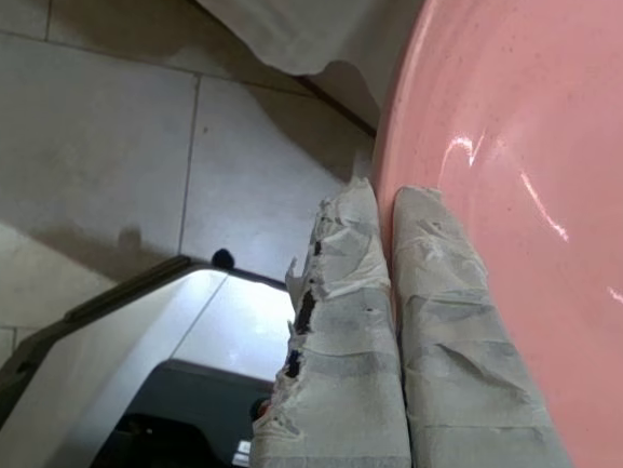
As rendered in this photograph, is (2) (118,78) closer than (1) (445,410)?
No

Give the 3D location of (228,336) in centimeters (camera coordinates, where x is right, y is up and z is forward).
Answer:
(-7.8, -9.6, 65.4)

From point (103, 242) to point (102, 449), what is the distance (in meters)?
0.273

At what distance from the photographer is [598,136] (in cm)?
18.3

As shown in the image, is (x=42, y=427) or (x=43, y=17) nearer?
(x=42, y=427)

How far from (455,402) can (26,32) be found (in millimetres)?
816

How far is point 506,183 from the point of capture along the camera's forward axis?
0.566 ft

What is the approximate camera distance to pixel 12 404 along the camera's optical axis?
1.974 ft

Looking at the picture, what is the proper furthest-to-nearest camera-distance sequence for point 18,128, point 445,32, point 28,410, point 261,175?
point 261,175 → point 18,128 → point 28,410 → point 445,32

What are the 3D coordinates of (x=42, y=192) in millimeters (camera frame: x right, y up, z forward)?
(-308, 46, 809)

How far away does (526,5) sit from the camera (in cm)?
16.9

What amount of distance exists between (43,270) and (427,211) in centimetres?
76.1

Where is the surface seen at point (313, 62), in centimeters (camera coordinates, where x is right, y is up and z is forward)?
(0.2, 15.1, 62.4)

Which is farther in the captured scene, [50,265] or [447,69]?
[50,265]

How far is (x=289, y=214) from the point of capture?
937 mm

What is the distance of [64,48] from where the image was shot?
80.9 centimetres

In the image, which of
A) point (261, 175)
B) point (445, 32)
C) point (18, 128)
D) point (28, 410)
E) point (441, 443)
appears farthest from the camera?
point (261, 175)

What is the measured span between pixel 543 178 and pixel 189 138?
73.6 cm

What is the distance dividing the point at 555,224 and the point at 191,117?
0.740 metres

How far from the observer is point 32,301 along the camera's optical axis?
0.810m

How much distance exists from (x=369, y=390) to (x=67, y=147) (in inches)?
31.11

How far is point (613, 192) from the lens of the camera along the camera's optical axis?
0.611ft

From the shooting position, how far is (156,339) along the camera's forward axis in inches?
24.69
